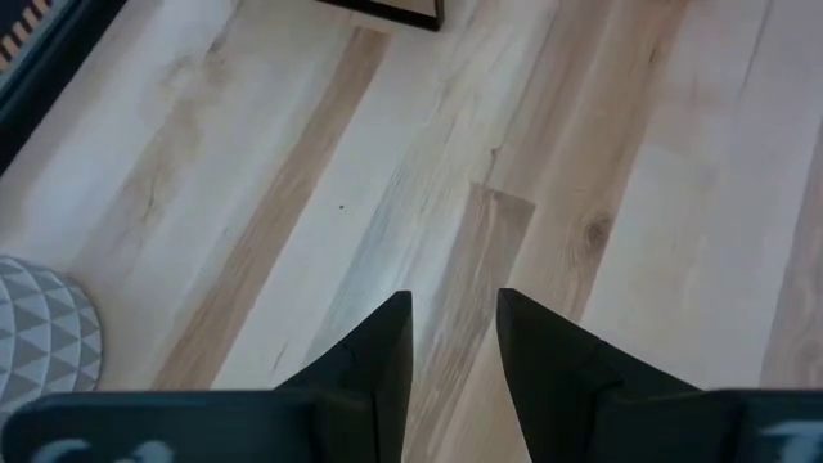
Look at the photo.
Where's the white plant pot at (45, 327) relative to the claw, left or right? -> Relative to the end effector, the white plant pot at (45, 327) falls on the left.
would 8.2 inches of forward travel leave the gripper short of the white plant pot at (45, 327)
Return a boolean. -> False
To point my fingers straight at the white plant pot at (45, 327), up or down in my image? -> Going by the hand-eye camera, the hand must shift toward the white plant pot at (45, 327) down.
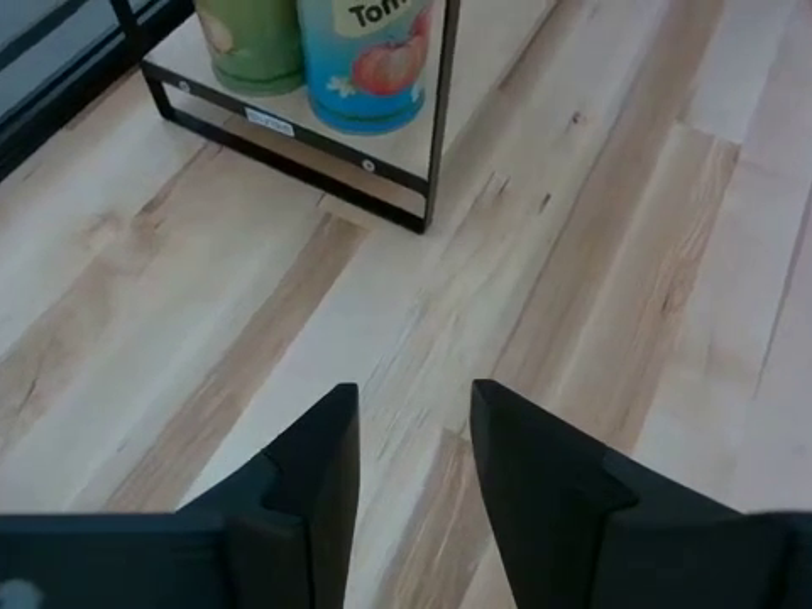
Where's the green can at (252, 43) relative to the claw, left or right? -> Relative to the end effector, the green can at (252, 43) falls on the left.
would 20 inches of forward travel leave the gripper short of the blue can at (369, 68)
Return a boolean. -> False
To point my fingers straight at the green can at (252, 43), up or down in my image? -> Going by the hand-eye camera, the hand must shift toward the green can at (252, 43) up.
